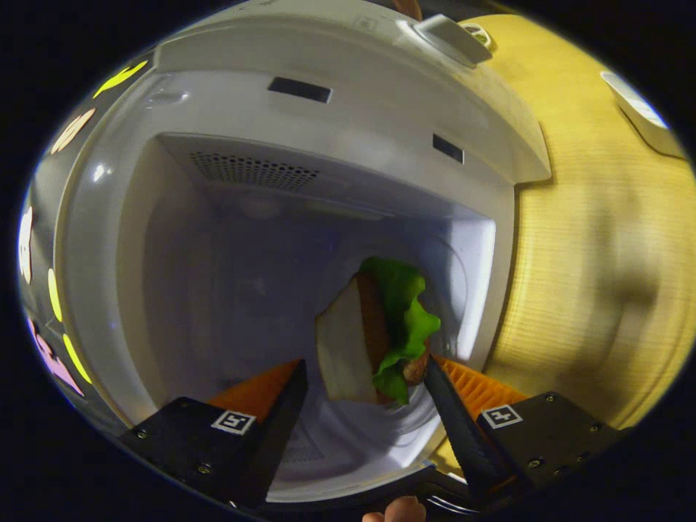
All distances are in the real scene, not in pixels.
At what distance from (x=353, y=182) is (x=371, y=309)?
0.078m

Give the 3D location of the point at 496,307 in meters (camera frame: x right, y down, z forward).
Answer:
(0.106, 0.037, 0.139)

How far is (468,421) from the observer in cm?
6.3

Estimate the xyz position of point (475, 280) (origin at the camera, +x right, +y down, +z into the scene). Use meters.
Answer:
(0.085, 0.014, 0.139)

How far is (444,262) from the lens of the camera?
0.522 feet

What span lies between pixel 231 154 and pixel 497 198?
5.64 inches

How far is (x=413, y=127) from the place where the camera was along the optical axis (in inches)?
3.14

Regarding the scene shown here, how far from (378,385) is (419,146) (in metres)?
0.137

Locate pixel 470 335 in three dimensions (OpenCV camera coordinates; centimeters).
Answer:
(8.5, 5.9, 13.9)

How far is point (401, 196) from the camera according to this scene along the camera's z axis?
0.111 metres

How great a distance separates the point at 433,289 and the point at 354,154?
130 millimetres

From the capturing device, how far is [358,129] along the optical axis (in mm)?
71

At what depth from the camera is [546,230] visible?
12.8cm

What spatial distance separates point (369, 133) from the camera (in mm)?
73

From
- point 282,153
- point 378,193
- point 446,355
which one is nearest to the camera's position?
point 282,153

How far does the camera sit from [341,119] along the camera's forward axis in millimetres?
67

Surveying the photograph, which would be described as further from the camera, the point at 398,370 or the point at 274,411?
the point at 398,370

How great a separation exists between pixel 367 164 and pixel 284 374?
0.432ft

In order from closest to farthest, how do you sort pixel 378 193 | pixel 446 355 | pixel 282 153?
pixel 282 153, pixel 378 193, pixel 446 355

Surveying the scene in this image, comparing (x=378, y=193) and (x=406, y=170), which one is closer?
(x=406, y=170)

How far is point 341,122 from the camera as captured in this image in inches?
2.67

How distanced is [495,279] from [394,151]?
114 millimetres

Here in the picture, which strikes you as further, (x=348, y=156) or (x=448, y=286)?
(x=448, y=286)
